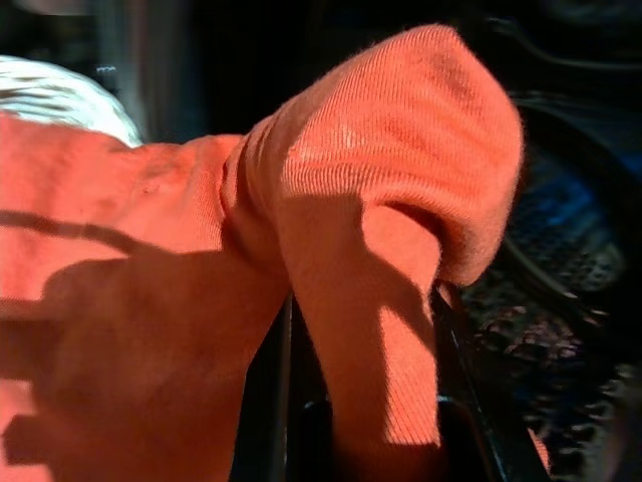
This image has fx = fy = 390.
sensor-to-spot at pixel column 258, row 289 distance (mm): 123
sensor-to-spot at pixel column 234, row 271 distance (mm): 123
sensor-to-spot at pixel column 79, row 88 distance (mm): 182
